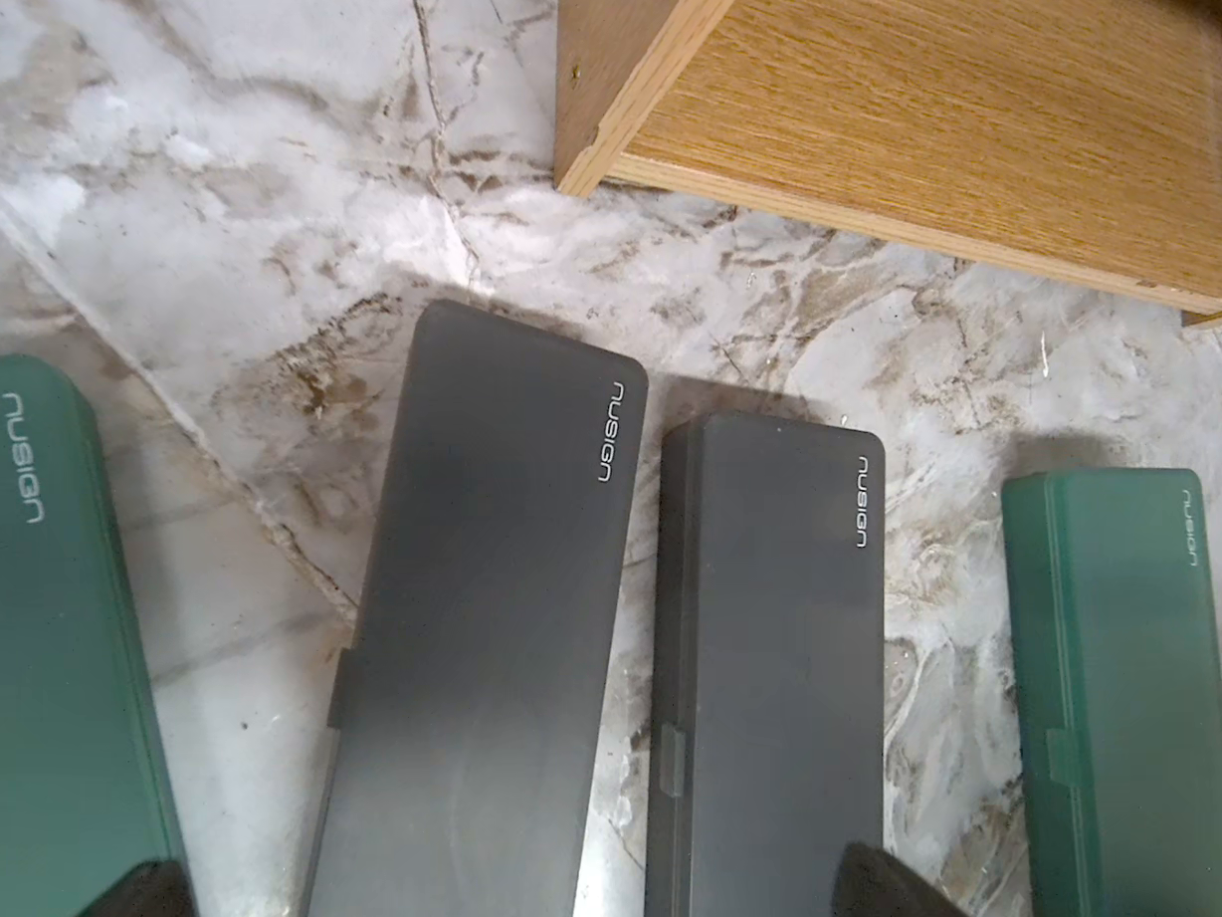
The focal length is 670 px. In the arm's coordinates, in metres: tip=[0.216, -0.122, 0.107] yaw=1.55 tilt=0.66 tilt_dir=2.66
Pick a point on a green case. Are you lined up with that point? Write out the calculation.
Green case: pixel (1106, 546)
Going straight down, the gripper lands at: (415, 763)
Offset right in the picture ≈ 0.252 m
Offset up in the picture ≈ 0.053 m
Picture right, in the arm's axes = (cos(yaw), sin(yaw)) = (cos(1.55), sin(1.55)) = (0.021, 1.000)
Picture up, in the arm's axes = (-sin(yaw), cos(yaw)) = (-1.000, 0.021)
Move = offset right × picture right + offset up × picture up = 0.252 × (0.021, 1.000) + 0.053 × (-1.000, 0.021) = (-0.048, 0.253) m
New position = tip + move = (0.216, -0.122) + (-0.048, 0.253) = (0.168, 0.131) m
Length of the move = √((-0.048)² + 0.253²) = 0.258 m
Lined up (within 0.02 m)? 0.258 ≥ 0.02, so no
